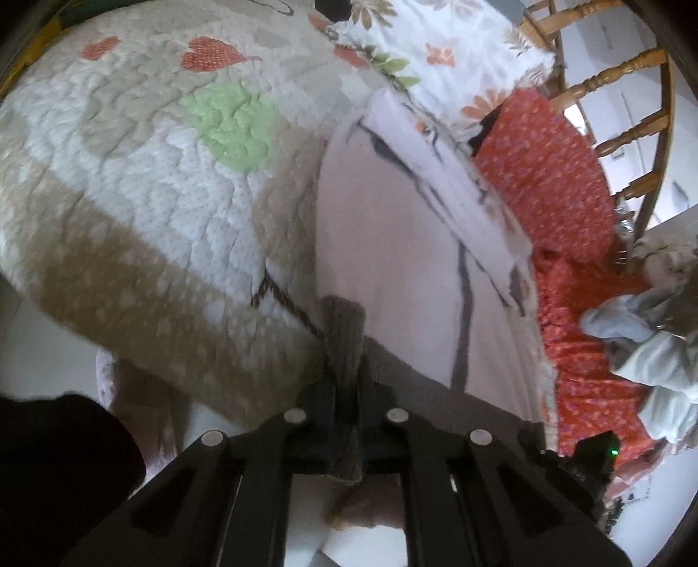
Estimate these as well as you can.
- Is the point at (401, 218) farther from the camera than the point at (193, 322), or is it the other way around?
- The point at (401, 218)
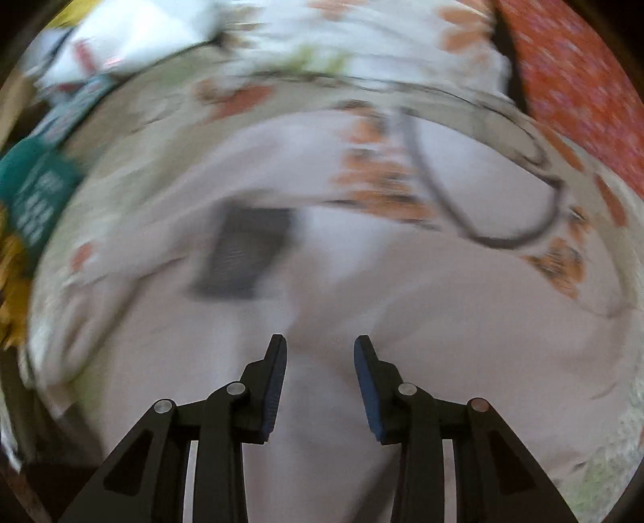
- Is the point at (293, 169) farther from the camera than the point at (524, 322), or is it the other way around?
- The point at (293, 169)
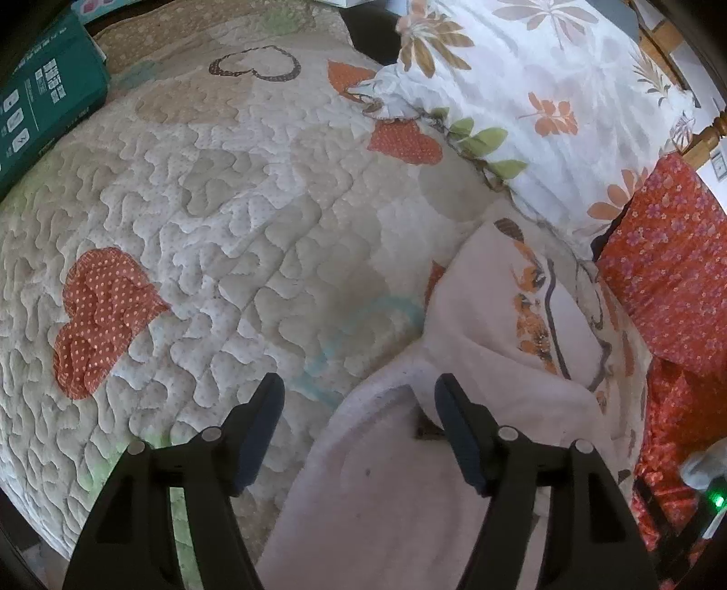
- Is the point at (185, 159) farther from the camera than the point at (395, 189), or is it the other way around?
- The point at (395, 189)
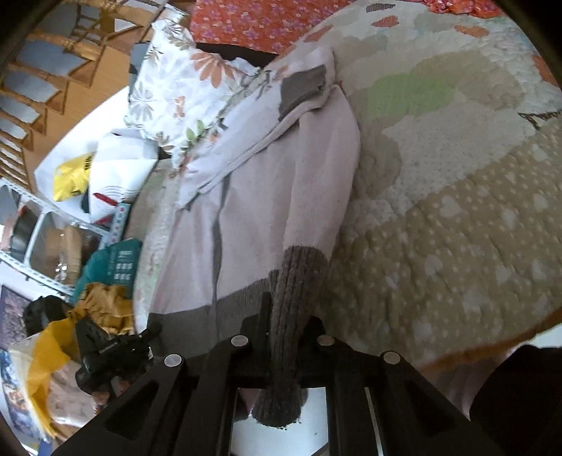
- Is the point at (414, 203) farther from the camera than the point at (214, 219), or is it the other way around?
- The point at (214, 219)
